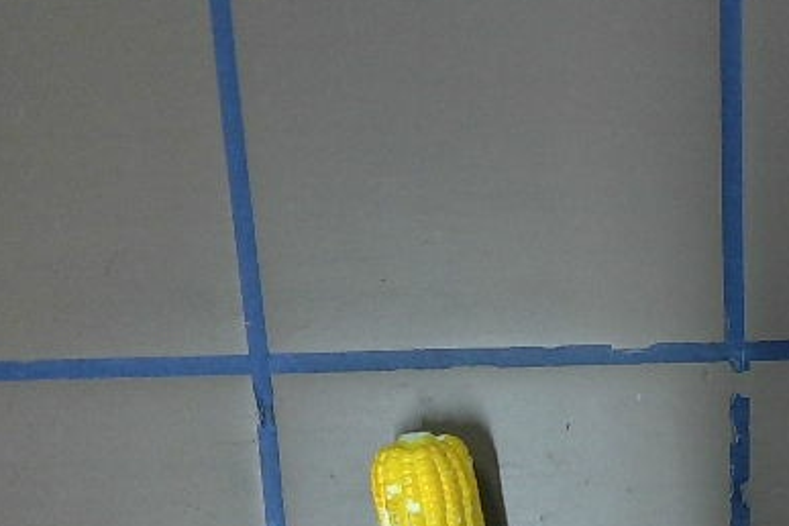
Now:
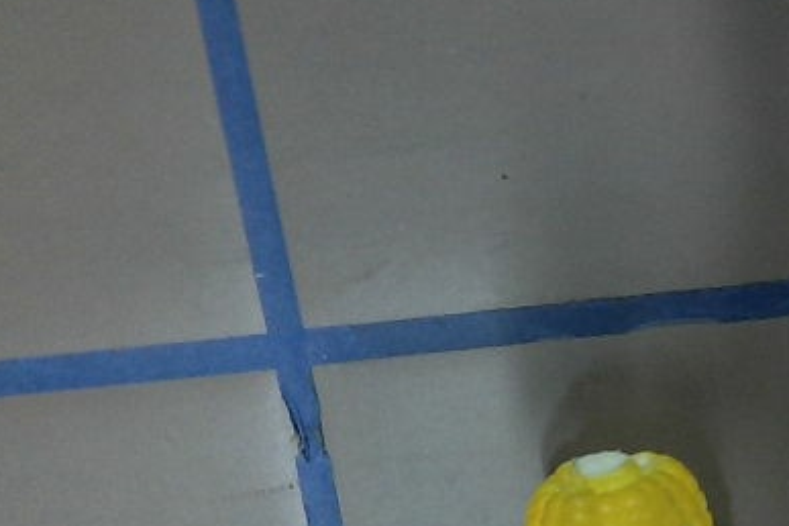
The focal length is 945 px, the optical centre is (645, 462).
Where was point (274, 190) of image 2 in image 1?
[259, 278]
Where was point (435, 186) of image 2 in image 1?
[345, 282]
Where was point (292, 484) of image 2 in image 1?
[254, 440]
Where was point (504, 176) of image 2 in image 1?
[382, 279]
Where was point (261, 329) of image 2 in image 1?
[246, 351]
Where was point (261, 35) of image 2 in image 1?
[260, 199]
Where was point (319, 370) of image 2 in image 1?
[275, 376]
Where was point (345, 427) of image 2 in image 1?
[286, 409]
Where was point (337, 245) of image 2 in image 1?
[290, 309]
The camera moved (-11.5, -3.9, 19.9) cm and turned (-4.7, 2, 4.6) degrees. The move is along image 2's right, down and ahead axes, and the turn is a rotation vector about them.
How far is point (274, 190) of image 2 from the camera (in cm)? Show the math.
Match in image 1: (259, 278)
Lens distortion: small
With the camera's turn undone = (259, 278) rotated by (4.7, -2, -4.6) degrees = (195, 227)
Parallax in x = 195 - 274 = -79 px
Pixels from centre = 195 - 645 = -450 px
Depth = (focal length * move right - pixels from centre * move ahead) / parallax = (945 * (-11.5) - (-450) * 19.9) / (-79) = (-10867.5 - (-8955)) / (-79) = -1912.5 / (-79) = 24.2 cm
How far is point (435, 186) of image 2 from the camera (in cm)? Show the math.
Match in image 1: (345, 282)
Lens distortion: small
With the camera's turn undone = (345, 282) rotated by (4.7, -2, -4.6) degrees = (285, 225)
Parallax in x = 285 - 435 = -150 px
Pixels from centre = 285 - 645 = -360 px
Depth = (focal length * move right - pixels from centre * move ahead) / parallax = (945 * (-11.5) - (-360) * 19.9) / (-150) = (-10867.5 - (-7164)) / (-150) = -3703.5 / (-150) = 24.7 cm
